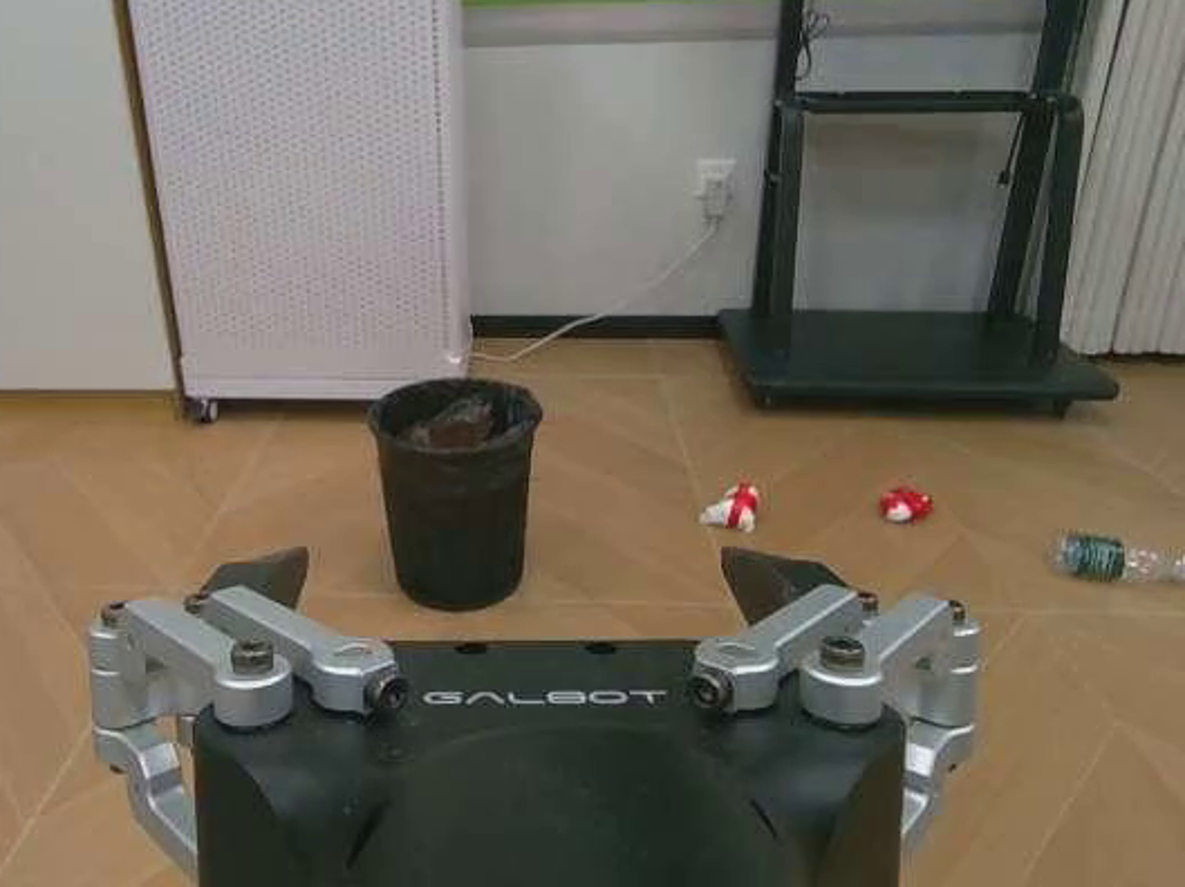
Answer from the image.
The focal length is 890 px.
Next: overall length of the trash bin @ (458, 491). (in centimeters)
Around 32.6 cm long.
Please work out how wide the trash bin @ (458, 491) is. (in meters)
Maybe 0.192 m.
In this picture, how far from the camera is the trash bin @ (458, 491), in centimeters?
Estimated at 112.9 cm.
